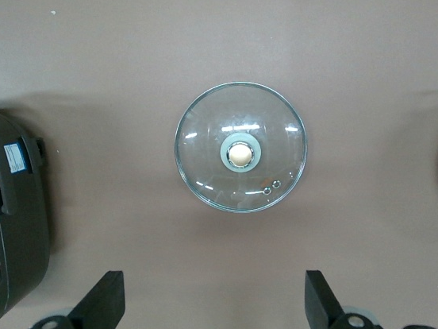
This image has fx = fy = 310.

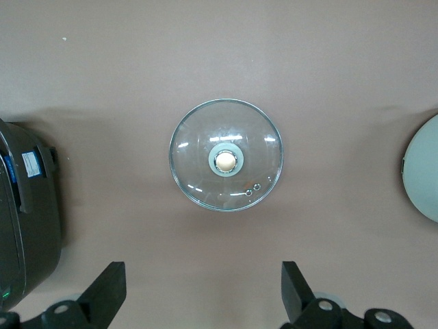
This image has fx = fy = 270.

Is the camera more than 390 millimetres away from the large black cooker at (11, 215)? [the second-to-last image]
Yes
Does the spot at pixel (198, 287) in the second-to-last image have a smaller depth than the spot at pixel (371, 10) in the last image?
No
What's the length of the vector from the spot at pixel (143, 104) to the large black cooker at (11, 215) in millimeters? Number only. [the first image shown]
271
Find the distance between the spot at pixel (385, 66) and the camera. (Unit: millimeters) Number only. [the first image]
510
